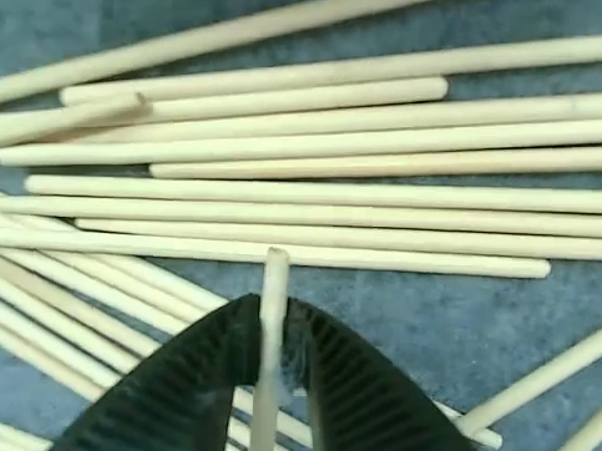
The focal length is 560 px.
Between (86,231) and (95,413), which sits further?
(86,231)

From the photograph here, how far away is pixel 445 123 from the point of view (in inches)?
5.41

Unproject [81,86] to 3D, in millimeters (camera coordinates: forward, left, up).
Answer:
(146, 57, 36)

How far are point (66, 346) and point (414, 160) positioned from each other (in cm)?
11.8

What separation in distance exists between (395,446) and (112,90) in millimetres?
110

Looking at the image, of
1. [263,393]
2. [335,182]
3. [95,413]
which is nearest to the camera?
[95,413]

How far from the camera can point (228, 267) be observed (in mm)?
161

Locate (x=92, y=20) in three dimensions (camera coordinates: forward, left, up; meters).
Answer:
(0.142, 0.053, 0.052)

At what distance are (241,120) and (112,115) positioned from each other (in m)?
0.033

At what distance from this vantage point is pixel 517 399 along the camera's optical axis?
16.1 cm

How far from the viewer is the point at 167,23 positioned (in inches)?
5.49

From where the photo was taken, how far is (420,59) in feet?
0.436

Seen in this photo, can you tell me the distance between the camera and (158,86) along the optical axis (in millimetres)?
142

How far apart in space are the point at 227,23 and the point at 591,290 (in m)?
0.117

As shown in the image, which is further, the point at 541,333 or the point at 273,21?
the point at 541,333

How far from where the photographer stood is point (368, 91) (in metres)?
0.136

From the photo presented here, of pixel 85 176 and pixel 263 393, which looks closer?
pixel 263 393

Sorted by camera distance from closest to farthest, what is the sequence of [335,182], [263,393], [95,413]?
[95,413] < [263,393] < [335,182]

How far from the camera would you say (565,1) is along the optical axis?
0.416ft

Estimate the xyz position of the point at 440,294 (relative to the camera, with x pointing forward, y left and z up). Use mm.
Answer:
(157, -39, -19)

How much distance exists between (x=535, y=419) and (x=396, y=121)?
0.320ft

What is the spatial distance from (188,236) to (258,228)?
20mm

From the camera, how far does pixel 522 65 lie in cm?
13.1
